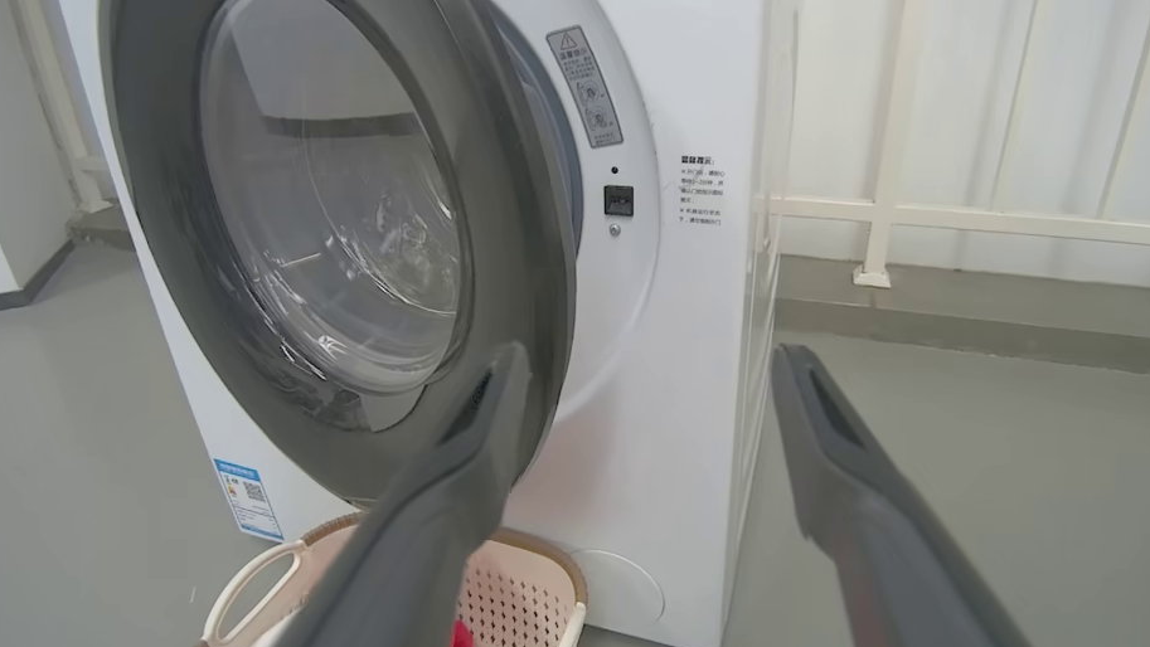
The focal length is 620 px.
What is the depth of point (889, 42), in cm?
110.1
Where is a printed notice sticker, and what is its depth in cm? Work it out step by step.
Pixel: (700, 196)
Opposite edges: (699, 224), (703, 155)
Size in the image = √((703 − 699)² + (224 − 155)²) = 69 px
Real size ≈ 4.5 cm
Distance = focal length × real size ÷ size in the image = 620 × 4.5 ÷ 69 = 40.4 cm
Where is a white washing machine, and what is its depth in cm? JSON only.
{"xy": [432, 14], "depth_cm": 28.3}
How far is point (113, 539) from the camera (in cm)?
74.1
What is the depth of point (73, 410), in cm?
100.1
